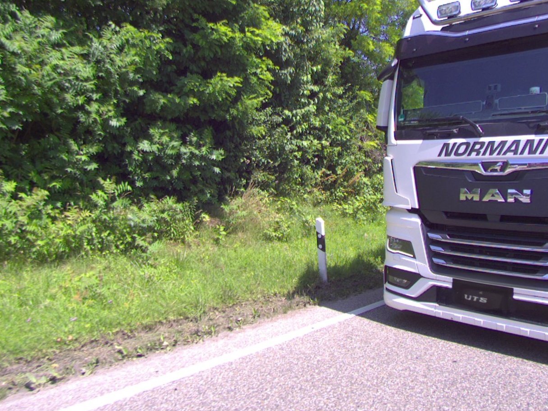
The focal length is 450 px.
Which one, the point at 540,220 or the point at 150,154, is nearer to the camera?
the point at 540,220

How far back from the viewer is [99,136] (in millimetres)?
7090

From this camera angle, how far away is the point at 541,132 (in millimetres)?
4092

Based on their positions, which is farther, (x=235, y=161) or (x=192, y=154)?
(x=235, y=161)

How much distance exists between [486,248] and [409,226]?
2.66ft

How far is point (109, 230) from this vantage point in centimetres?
708

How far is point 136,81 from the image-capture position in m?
8.10

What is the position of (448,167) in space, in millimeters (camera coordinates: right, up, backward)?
(1802, 380, -4736)

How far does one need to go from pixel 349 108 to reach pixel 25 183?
30.7 feet

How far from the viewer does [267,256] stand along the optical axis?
8.14 m

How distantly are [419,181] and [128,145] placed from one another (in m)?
4.90

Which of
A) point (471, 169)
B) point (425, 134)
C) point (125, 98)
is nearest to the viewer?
point (471, 169)

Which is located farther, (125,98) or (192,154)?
(192,154)

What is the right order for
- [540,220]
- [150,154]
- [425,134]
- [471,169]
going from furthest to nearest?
[150,154] → [425,134] → [471,169] → [540,220]

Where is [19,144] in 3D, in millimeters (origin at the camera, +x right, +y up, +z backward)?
(-4169, 966, -7145)

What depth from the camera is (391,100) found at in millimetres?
5537

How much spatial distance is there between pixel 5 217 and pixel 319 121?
789 centimetres

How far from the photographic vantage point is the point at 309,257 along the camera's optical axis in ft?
27.7

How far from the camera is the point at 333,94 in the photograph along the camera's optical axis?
1286cm

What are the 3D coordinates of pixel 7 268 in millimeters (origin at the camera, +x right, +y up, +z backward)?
(-3620, -824, -5968)

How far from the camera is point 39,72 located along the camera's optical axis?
6.04 meters

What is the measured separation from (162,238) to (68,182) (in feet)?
5.99

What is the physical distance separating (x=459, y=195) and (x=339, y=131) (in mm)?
8081
